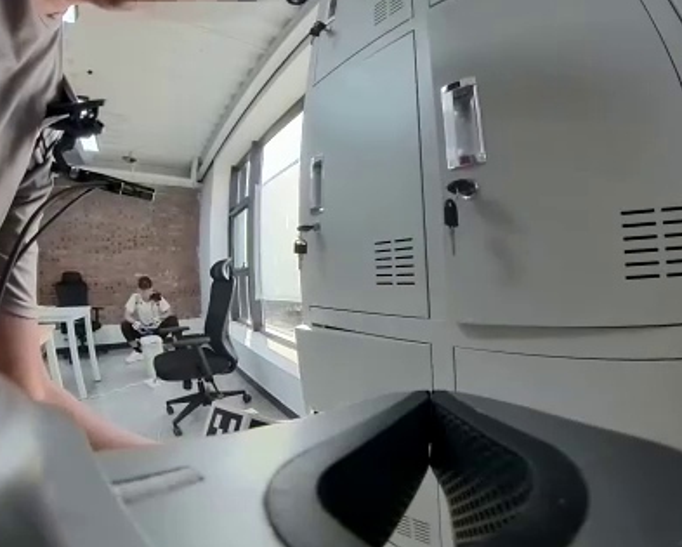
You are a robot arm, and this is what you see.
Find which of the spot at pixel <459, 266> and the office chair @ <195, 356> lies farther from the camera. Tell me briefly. the office chair @ <195, 356>
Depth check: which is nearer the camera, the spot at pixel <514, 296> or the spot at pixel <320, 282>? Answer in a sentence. The spot at pixel <514, 296> is nearer the lens.
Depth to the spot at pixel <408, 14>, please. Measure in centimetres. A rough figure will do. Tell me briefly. 29 cm.
